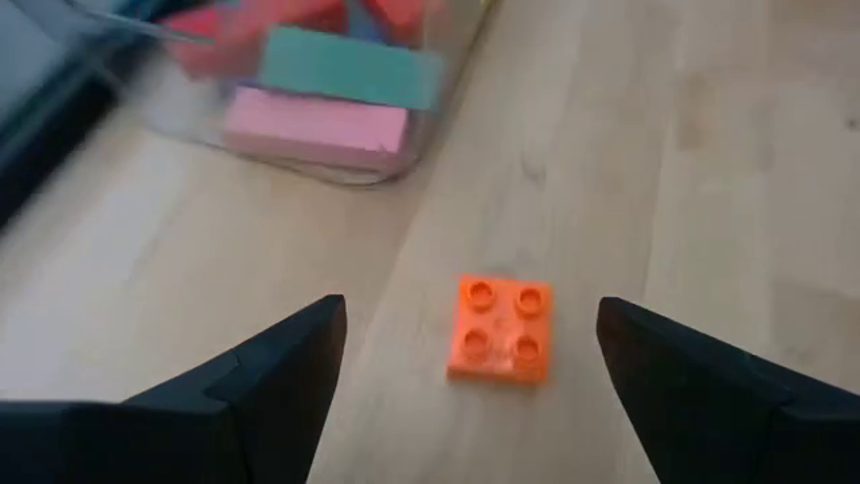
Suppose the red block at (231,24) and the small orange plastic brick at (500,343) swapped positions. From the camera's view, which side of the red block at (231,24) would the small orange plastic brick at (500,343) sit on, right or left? Left
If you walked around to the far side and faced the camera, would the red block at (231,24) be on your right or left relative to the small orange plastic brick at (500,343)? Right
